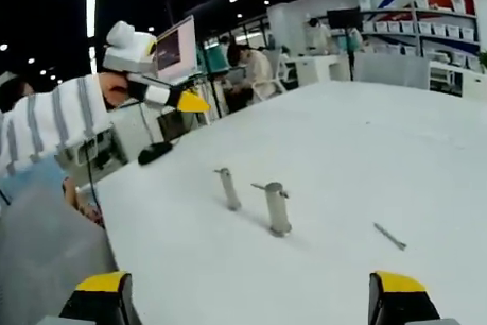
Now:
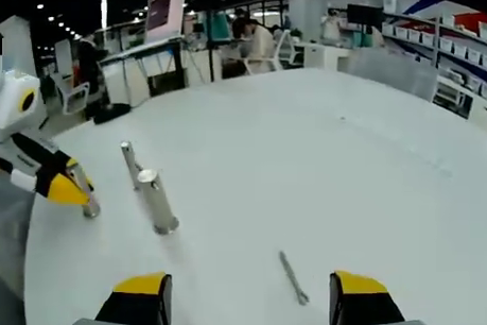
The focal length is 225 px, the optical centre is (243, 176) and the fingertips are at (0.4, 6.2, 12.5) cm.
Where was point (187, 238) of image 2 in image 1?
[302, 234]
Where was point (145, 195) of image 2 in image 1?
[269, 203]
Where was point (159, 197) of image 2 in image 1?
[281, 203]
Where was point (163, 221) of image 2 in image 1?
[282, 225]
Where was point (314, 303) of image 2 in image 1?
[409, 247]
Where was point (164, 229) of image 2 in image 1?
[282, 233]
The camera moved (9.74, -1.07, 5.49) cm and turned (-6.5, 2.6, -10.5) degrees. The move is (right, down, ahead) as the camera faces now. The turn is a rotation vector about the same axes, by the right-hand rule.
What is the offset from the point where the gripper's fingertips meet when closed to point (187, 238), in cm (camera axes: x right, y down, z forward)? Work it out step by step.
In image 1: (302, 234)
Lens distortion: small
Without the rotation = (302, 234) rotated by (6.5, -2.6, 10.5) degrees = (281, 216)
Disparity in x = 281 - 187 = 94 px
Pixels from centre = 281 - 243 = 38 px
Depth = (focal length * move right - pixels from centre * move ahead) / disparity = (225 * 9.74 - 38 * 5.49) / 94 = (2191.5 - 208.62) / 94 = 1982.88 / 94 = 21.1 cm
Right of the camera ~ -5.6 cm
Down from the camera ~ 6.1 cm
Offset = (right, down, depth) - fingertips = (-5.6, 6.1, 21.1) - (0.4, 6.2, 12.5) = (-6.0, -0.1, 8.6) cm
Is that point where the fingertips would close? no
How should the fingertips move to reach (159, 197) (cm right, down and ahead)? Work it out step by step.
In image 1: (281, 203)
Lens distortion: small
Without the rotation = (281, 203) rotated by (6.5, -2.6, 10.5) degrees = (267, 183)
Disparity in x = 267 - 159 = 108 px
Pixels from centre = 267 - 243 = 24 px
Depth = (focal length * move right - pixels from centre * move ahead) / disparity = (225 * 9.74 - 24 * 5.49) / 108 = (2191.5 - 131.76) / 108 = 2059.74 / 108 = 19.1 cm
Right of the camera ~ -7.5 cm
Down from the camera ~ 1.8 cm
Offset = (right, down, depth) - fingertips = (-7.5, 1.8, 19.1) - (0.4, 6.2, 12.5) = (-7.9, -4.4, 6.6) cm
Is that point where the fingertips would close? no
